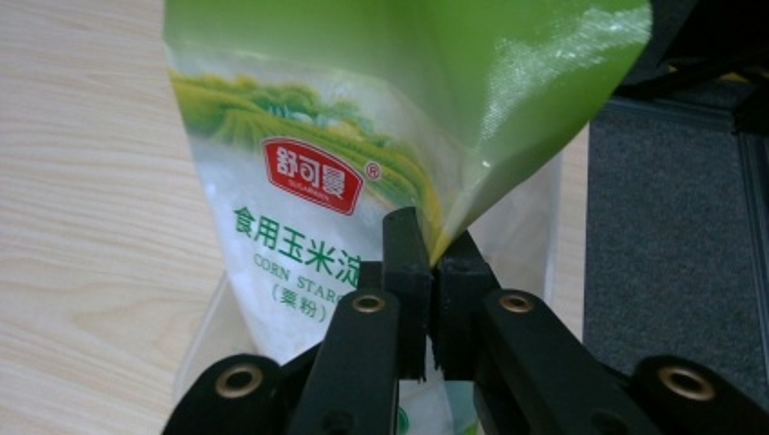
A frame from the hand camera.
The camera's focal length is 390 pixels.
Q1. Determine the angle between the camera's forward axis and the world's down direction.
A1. 28°

